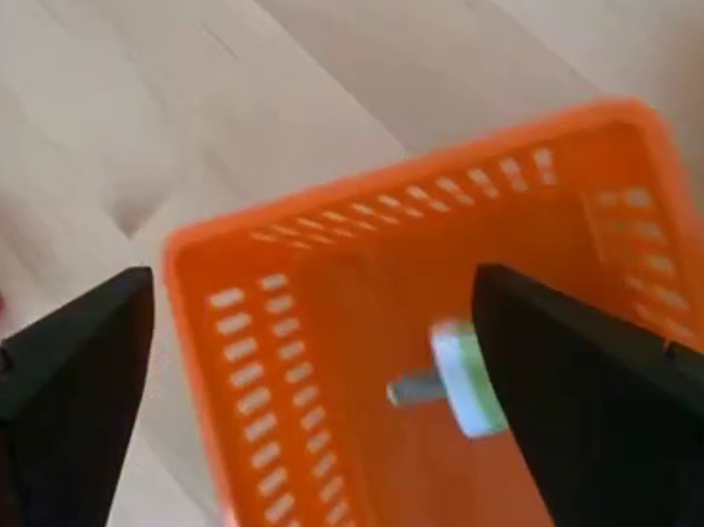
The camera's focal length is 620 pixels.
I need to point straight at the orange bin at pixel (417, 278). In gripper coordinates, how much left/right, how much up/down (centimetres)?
To center the orange bin at pixel (417, 278) on the tool axis, the gripper moves 3.6 cm right and 3.5 cm down.
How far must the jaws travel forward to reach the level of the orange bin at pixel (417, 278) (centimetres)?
7.0 cm more.
